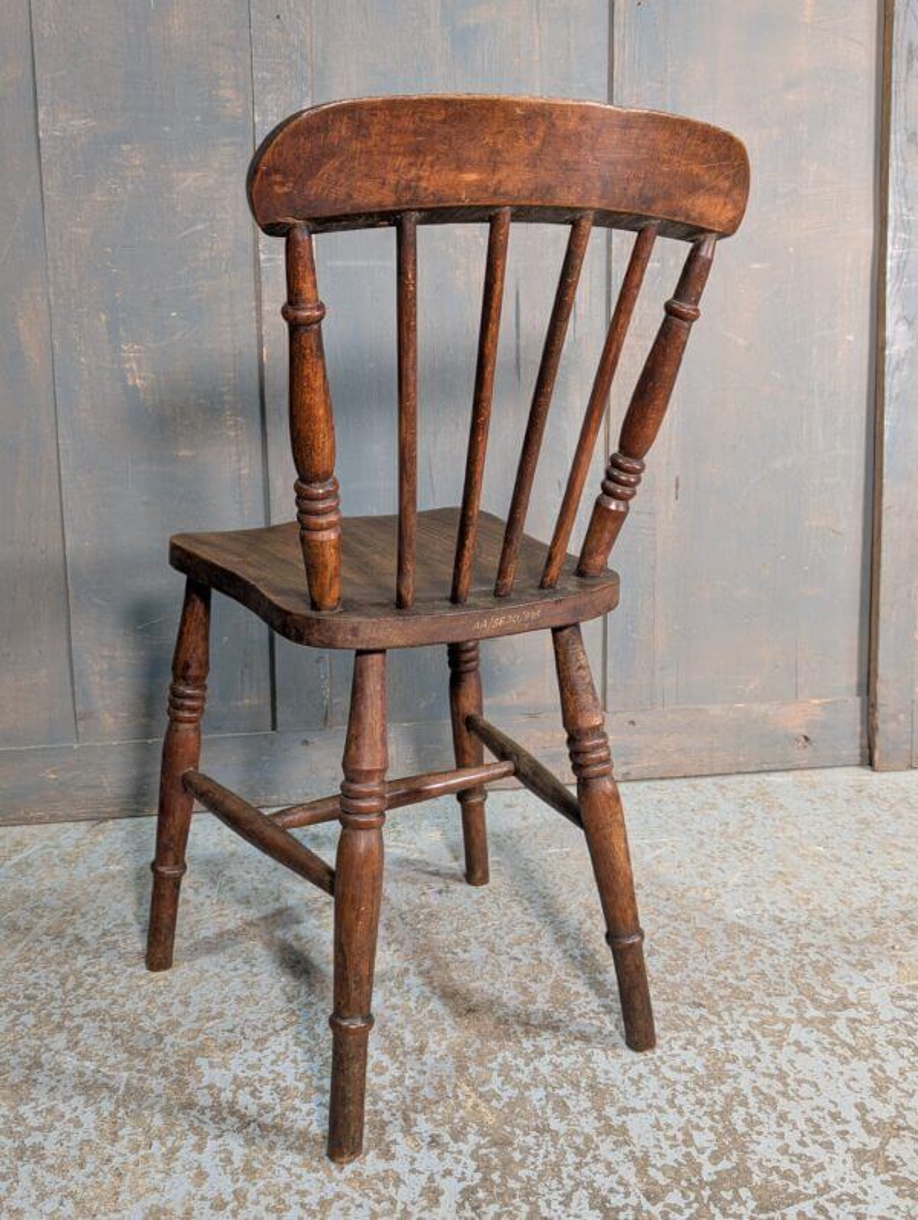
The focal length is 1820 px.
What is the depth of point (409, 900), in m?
2.119
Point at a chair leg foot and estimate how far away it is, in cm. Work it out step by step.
Position in the image: (355, 905)
Edge pixels: (341, 1162), (369, 652)
Size in pixels = sqrt((369 - 341)^2 + (1162 - 652)^2) = 511 px
Real size ≈ 45.5 cm
Depth = focal length * real size / size in pixels = 1820 * 45.5 / 511 = 162.1 cm
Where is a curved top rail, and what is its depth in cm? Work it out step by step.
Position in the image: (496, 164)
Edge pixels: (253, 159), (748, 169)
Size in pixels = sqrt((748 - 253)^2 + (169 - 159)^2) = 495 px
Real size ≈ 40.2 cm
Depth = focal length * real size / size in pixels = 1820 * 40.2 / 495 = 147.8 cm
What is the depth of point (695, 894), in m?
2.132
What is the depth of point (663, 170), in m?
1.546
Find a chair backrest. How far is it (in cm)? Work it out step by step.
Position in the image: (496, 192)
Edge pixels: (331, 610), (574, 104)
Size in pixels = sqrt((574 - 331)^2 + (610 - 104)^2) = 561 px
Real size ≈ 46.3 cm
Depth = focal length * real size / size in pixels = 1820 * 46.3 / 561 = 150.2 cm
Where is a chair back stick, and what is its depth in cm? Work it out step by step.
Position in the image: (407, 407)
Edge pixels: (407, 606), (410, 212)
Size in pixels = sqrt((410 - 407)^2 + (606 - 212)^2) = 394 px
Real size ≈ 33.3 cm
Depth = focal length * real size / size in pixels = 1820 * 33.3 / 394 = 153.8 cm
